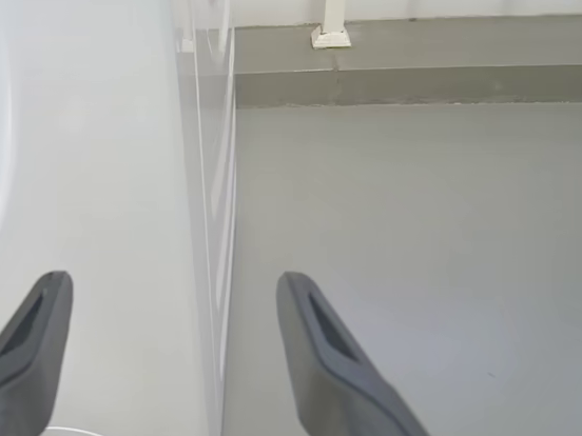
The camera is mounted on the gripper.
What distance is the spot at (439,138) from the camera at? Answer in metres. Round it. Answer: 0.92 metres
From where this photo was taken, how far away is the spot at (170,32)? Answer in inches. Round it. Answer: 7 inches
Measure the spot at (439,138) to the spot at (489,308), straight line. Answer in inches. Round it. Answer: 14 inches
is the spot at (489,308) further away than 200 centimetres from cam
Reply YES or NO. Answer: NO
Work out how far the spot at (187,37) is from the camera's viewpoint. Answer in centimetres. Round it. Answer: 20 centimetres
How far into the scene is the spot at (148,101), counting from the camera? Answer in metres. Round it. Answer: 0.19 metres
